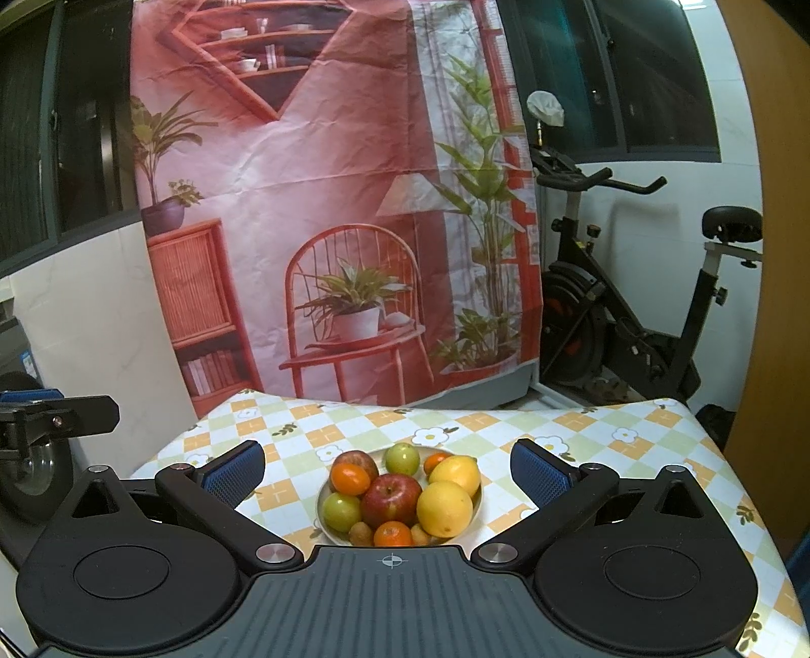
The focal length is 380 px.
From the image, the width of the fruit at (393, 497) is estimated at 6.3 centimetres.
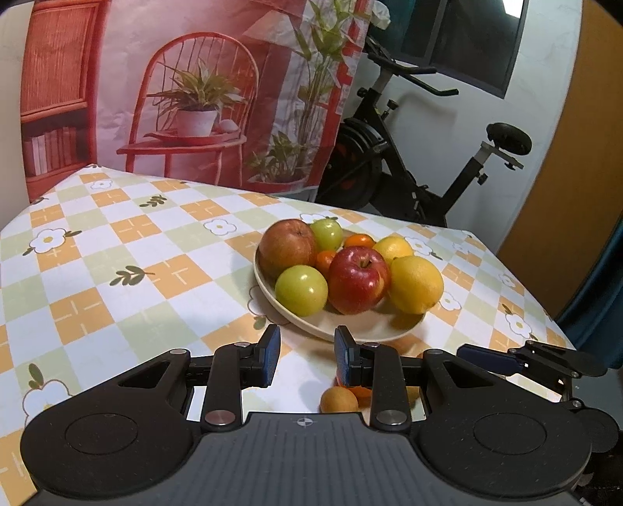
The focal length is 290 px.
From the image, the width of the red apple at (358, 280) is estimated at 5.8 centimetres.
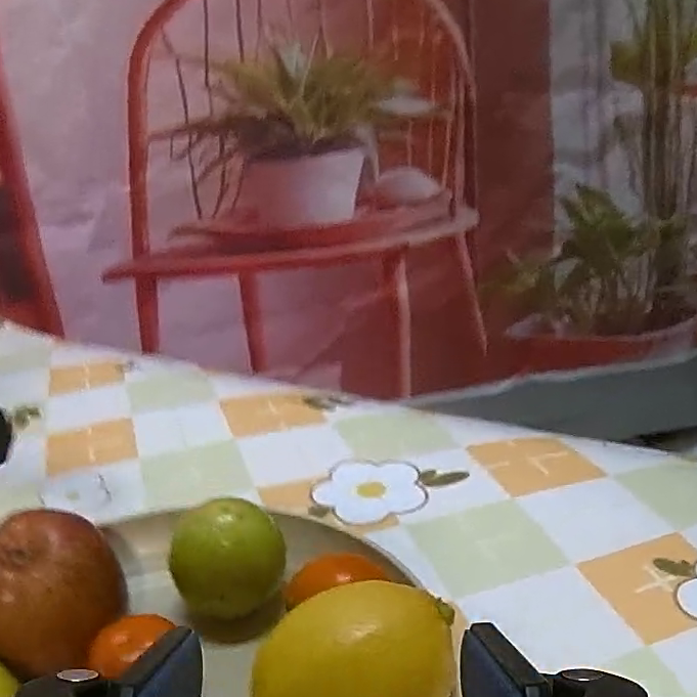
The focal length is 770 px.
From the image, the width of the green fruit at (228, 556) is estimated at 4.4 centimetres.
